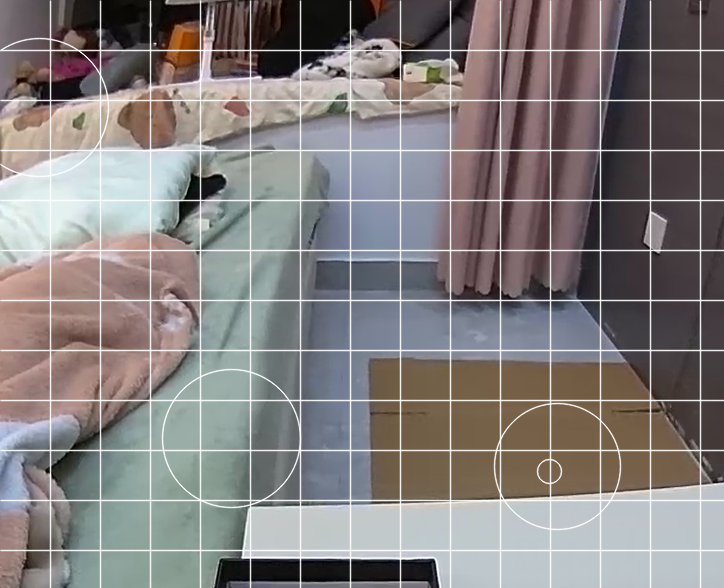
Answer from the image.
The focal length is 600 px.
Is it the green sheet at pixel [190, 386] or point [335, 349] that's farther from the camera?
Point [335, 349]

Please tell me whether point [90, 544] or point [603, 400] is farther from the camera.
Point [603, 400]

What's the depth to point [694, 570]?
30.5 cm

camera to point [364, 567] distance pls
25.7 cm

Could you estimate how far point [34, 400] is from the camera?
40.5 cm

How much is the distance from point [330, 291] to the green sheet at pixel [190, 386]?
135.7 cm

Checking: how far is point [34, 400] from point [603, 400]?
121.9 cm

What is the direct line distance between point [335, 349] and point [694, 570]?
125.6 cm

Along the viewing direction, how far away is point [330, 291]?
188.0 cm

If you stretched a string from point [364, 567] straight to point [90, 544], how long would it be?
20.2 cm

